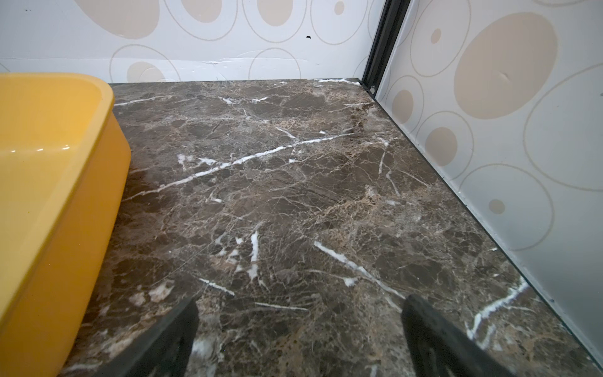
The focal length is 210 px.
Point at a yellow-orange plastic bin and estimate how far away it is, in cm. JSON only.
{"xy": [63, 144], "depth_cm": 21.7}
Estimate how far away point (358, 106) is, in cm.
35.2
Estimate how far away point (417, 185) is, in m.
0.252
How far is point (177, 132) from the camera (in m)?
0.266
